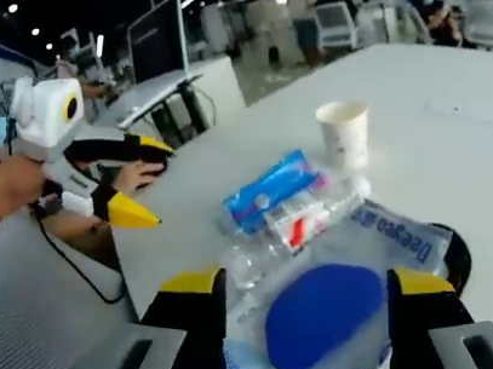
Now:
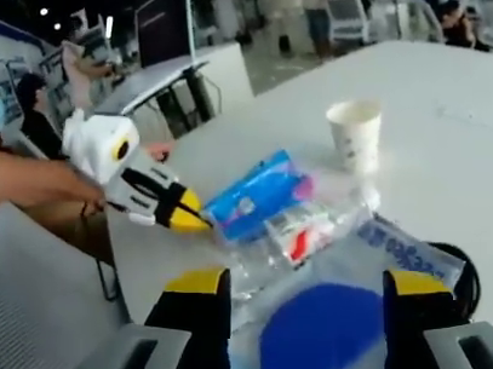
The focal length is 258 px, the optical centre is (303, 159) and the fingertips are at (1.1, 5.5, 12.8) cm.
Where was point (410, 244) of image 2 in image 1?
[399, 223]
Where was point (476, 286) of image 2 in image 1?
[467, 260]
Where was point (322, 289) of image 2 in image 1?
[322, 270]
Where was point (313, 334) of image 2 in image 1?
[315, 313]
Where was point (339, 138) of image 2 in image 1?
[329, 136]
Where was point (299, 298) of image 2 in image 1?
[300, 280]
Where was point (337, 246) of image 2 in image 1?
[332, 230]
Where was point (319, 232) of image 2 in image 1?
[314, 220]
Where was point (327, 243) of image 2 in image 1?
[323, 229]
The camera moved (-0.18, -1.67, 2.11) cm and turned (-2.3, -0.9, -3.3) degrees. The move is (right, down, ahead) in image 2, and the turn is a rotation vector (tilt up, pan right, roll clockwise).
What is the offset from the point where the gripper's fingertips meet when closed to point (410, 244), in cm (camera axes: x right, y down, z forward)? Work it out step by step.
Same point in image 1: (399, 223)
Lens distortion: too large to triangulate
Depth by eye: about 17.9 cm
Right of the camera: about 8.2 cm
Down from the camera: about 6.6 cm
Offset = (right, down, depth) - fingertips = (8.2, 6.6, 17.9) - (1.1, 5.5, 12.8) = (7.1, 1.1, 5.1) cm
Between the fingers? no
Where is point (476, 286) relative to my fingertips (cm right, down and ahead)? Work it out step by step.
Same point in image 1: (467, 260)
Lens distortion: too large to triangulate
Depth by eye: about 16.7 cm
Right of the camera: about 15.2 cm
Down from the camera: about 11.0 cm
Offset = (right, down, depth) - fingertips = (15.2, 11.0, 16.7) - (1.1, 5.5, 12.8) = (14.1, 5.5, 3.9) cm
Between the fingers? no
